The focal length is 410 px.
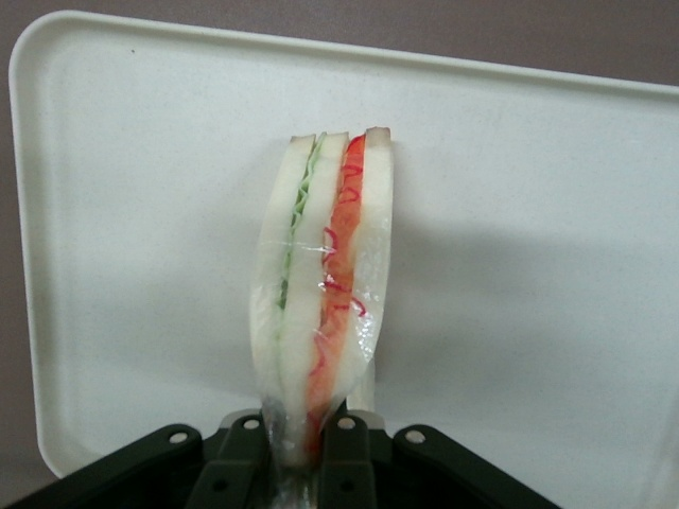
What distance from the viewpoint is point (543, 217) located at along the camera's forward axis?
8.18 inches

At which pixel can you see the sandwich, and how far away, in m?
(324, 286), 0.139 m

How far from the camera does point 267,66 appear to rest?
196mm

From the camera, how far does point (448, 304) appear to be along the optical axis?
0.221m

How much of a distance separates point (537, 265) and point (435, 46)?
12.0 centimetres

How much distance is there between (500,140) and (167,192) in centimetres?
17.0

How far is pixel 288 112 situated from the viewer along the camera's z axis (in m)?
0.201

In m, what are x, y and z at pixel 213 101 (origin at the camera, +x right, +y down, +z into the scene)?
(-0.063, -0.078, 0.202)

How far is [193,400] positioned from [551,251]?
0.713 feet

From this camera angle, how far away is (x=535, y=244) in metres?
0.211

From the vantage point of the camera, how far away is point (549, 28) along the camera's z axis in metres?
0.187

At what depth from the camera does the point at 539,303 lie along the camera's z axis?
21.9 centimetres

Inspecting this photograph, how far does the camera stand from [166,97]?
0.663ft

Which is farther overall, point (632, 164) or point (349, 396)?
point (632, 164)

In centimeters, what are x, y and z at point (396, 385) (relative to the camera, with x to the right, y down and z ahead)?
(3.1, 7.2, 23.5)

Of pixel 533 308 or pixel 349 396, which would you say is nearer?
pixel 349 396

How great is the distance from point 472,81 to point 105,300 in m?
0.226

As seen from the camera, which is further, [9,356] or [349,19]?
[9,356]
